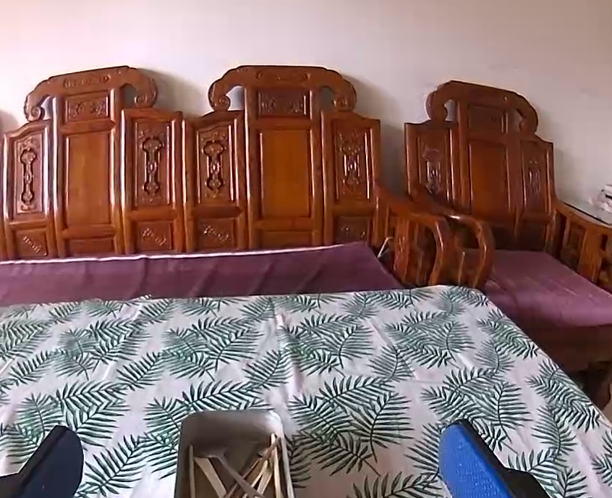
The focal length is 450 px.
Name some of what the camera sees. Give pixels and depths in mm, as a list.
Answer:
- leaf-print cloth (406,388): 662 mm

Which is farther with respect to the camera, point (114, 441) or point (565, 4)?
point (565, 4)

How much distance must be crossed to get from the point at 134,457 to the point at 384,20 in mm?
1632

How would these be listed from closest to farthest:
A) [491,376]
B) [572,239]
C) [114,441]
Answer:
1. [114,441]
2. [491,376]
3. [572,239]

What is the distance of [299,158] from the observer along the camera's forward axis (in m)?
1.56

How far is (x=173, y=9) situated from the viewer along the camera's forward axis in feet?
4.62

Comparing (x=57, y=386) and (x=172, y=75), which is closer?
(x=57, y=386)

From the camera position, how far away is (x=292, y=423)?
575 millimetres

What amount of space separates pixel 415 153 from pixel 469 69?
0.45 metres

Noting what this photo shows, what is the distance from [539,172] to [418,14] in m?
0.81

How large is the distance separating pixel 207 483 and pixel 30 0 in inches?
69.68

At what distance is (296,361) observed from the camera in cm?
72.0

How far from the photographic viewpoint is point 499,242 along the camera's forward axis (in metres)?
1.70

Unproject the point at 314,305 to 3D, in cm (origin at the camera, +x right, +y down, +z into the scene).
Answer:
(1.8, 11.7, 91.8)

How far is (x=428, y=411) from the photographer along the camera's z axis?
24.00 inches

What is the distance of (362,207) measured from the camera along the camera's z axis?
63.61 inches

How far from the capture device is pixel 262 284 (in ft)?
4.18

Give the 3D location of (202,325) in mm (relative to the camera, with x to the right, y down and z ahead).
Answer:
(-194, 143, 815)
